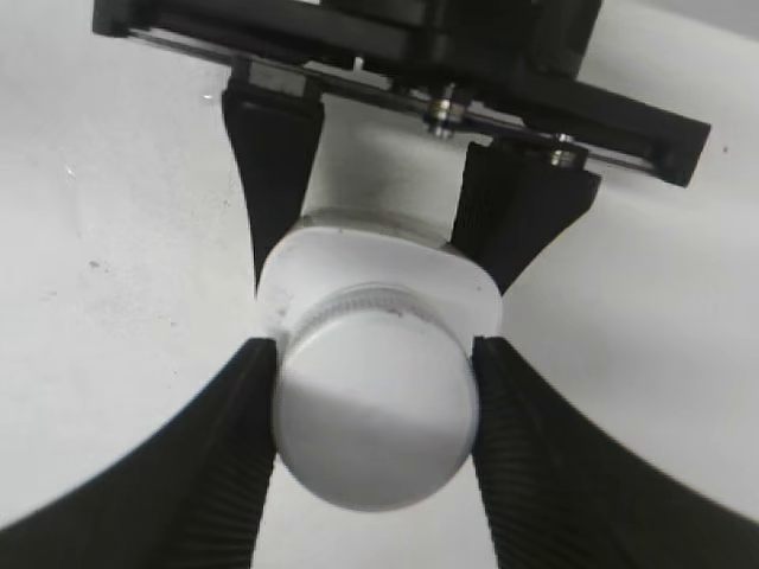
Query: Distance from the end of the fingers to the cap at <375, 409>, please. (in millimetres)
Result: 22
